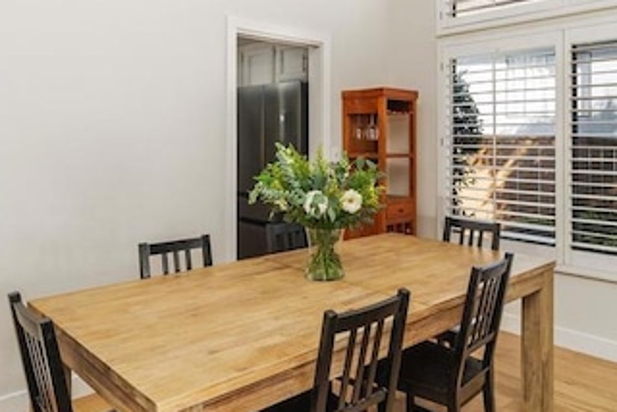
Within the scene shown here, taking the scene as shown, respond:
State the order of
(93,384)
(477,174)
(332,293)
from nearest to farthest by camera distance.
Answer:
(93,384)
(332,293)
(477,174)

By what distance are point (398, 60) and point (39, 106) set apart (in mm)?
2891

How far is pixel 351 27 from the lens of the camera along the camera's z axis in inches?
169

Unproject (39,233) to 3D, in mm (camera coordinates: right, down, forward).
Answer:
(-1392, 128, 2890)

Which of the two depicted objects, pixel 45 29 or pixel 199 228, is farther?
pixel 199 228

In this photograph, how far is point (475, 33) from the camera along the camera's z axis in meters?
3.98

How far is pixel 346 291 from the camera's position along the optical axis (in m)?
2.21

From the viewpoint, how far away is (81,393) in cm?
316

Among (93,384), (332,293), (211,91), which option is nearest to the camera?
(93,384)

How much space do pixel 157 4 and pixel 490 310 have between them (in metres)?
2.48

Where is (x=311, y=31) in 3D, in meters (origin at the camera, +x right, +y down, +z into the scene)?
(0.02, -1.34, 4.01)

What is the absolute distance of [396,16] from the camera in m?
4.53

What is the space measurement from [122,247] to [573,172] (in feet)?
9.43

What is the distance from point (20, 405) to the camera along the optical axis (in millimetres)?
2938

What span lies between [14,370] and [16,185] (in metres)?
0.94

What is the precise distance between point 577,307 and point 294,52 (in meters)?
2.97

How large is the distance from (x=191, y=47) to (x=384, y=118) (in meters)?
1.56

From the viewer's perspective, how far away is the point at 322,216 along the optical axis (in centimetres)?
223

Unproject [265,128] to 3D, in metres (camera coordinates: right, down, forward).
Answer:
(-0.36, -0.66, 4.47)

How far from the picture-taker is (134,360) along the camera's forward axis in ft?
5.12

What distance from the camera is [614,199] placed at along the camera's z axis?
3408 millimetres

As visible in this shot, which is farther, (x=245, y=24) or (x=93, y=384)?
(x=245, y=24)
